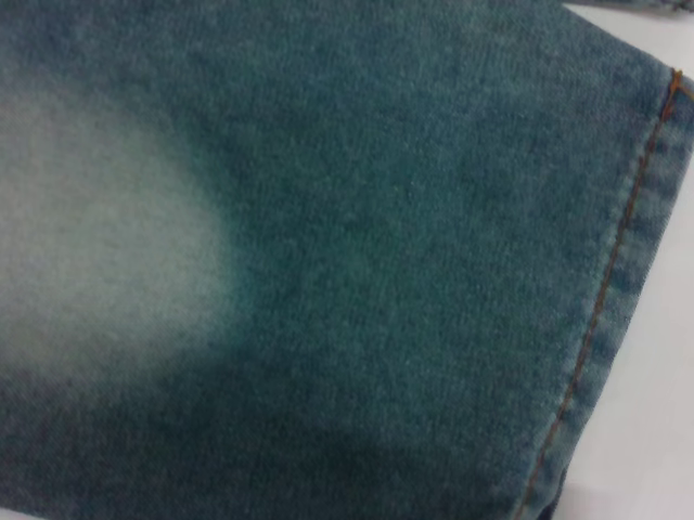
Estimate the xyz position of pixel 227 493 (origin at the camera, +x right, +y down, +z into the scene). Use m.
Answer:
(-0.038, 0.069, 0.197)

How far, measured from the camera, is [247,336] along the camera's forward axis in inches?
8.06

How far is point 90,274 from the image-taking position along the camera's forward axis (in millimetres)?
206

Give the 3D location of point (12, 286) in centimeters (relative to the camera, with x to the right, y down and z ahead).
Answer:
(-10.5, 0.8, 20.5)

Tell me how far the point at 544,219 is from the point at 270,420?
10.8 centimetres

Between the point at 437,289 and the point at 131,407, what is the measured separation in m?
0.101

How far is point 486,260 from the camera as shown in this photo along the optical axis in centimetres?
21.0

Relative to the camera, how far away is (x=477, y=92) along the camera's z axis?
220mm

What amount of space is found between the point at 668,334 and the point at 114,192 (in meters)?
0.183

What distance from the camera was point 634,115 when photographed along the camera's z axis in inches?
8.58

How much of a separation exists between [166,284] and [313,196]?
2.13 inches

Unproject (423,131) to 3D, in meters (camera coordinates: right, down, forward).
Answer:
(0.023, -0.043, 0.219)

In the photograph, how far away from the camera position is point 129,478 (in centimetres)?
19.6

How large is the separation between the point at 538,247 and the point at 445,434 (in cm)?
6.6

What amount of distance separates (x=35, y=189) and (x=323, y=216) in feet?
0.300

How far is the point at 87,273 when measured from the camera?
0.676ft

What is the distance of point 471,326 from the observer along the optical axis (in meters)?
0.207

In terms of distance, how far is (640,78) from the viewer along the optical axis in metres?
0.217
